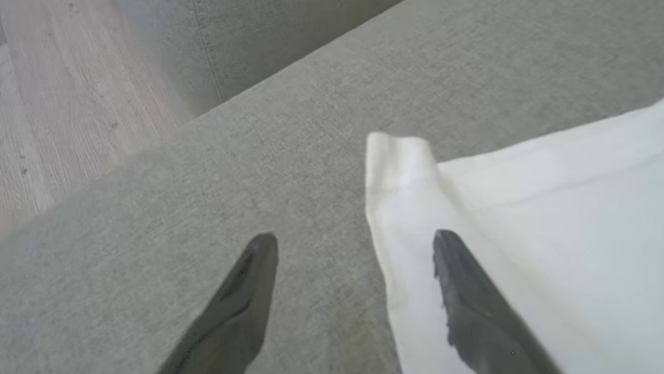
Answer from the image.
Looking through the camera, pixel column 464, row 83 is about 159 mm away.
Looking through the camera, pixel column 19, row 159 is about 666 mm away.
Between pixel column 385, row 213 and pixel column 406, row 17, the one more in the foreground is pixel column 385, row 213.
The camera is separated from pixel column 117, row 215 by 164 mm.
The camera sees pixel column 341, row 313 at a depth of 121 mm.
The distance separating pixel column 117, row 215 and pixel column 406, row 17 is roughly 157 mm.
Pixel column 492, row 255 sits 117 mm from the camera.
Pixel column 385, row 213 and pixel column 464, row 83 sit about 69 mm from each other.
